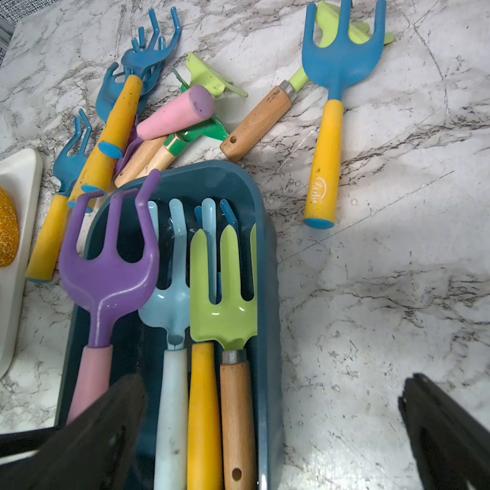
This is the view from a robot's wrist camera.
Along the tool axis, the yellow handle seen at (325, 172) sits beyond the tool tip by 16 centimetres.
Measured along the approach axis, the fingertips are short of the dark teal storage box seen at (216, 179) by 16 centimetres.
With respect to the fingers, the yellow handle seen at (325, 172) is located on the right.
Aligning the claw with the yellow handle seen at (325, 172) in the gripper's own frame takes 4 centimetres right and 3 centimetres up.
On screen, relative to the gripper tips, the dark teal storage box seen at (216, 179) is higher.
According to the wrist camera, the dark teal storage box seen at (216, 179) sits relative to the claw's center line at 3 centimetres up.
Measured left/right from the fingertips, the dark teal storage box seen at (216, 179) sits 5 centimetres left.
